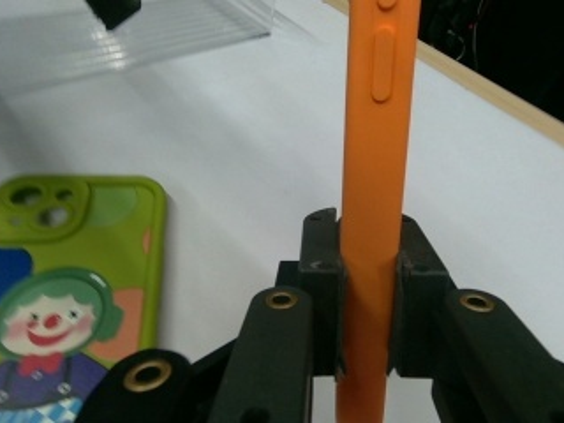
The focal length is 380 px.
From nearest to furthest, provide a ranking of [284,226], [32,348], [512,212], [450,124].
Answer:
1. [32,348]
2. [284,226]
3. [512,212]
4. [450,124]

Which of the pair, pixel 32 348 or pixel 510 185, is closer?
pixel 32 348

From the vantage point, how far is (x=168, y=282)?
0.599 ft

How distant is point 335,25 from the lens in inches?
15.91

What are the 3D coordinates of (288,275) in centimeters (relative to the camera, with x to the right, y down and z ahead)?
(0.1, 1.4, 8.4)

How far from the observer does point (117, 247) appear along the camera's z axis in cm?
17.9

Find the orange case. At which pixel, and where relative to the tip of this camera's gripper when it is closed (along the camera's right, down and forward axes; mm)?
[376, 177], offset (-2, -13, -42)

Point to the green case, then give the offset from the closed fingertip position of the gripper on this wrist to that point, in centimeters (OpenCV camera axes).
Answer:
[51,272], offset (-11.4, 1.9, 5.7)

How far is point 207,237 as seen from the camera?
0.663 ft

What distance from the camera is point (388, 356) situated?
0.081 m

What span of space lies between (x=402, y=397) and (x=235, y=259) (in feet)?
0.327

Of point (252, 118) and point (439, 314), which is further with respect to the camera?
point (252, 118)

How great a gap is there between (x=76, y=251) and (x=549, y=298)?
0.800ft

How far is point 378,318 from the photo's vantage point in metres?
0.079

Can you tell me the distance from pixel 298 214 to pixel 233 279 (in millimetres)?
56

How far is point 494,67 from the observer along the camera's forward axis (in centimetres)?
139.6

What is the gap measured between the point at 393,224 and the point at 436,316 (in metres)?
0.019

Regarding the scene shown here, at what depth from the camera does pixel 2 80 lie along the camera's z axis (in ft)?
0.865

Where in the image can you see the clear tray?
(104, 44)

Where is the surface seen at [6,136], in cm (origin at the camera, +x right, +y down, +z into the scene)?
(-15.5, -4.2, 23.1)
